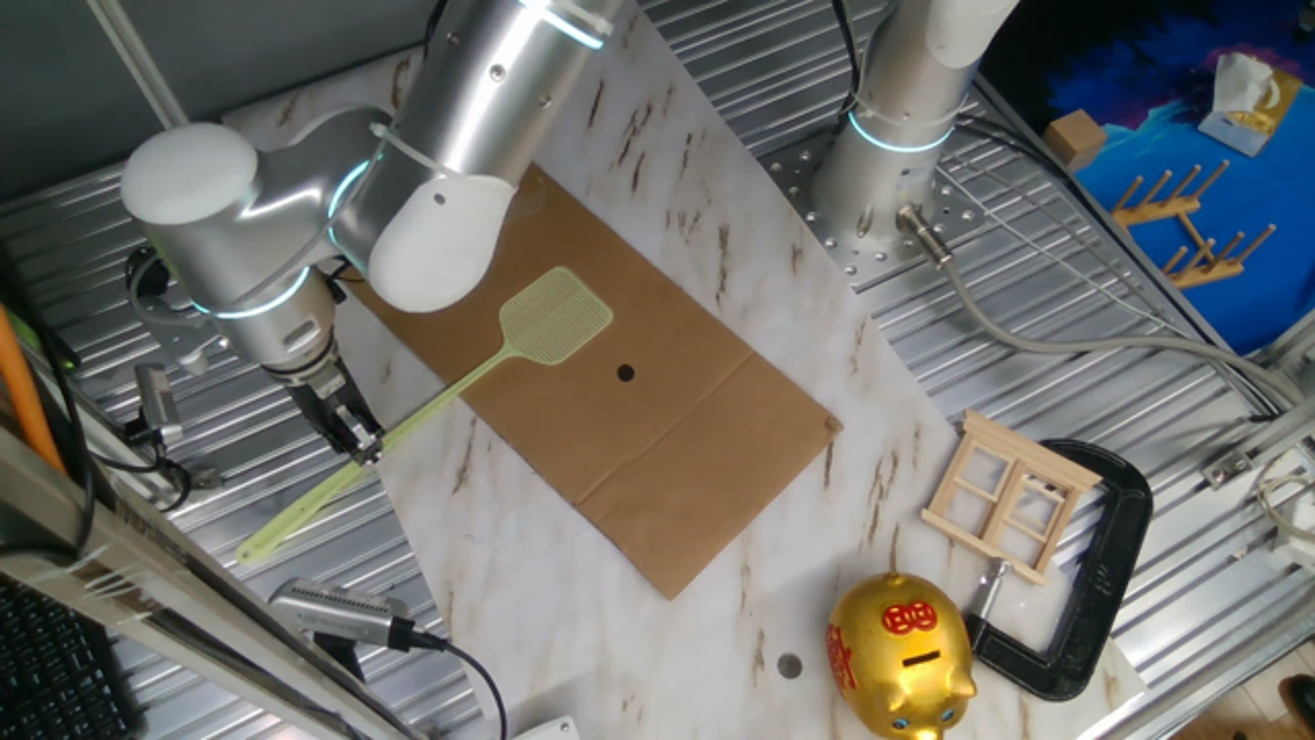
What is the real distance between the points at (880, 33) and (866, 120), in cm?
10.3
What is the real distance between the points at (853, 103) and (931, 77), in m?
0.117
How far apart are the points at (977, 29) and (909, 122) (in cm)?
13.2
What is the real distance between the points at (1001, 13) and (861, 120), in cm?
19.2
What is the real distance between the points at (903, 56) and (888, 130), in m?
0.100
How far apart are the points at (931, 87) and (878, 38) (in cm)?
7.7
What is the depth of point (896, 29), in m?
0.962
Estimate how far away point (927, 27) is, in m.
0.921
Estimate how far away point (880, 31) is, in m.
0.994
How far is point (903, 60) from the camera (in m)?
0.976
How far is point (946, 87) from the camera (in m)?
0.996
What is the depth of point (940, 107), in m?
1.023
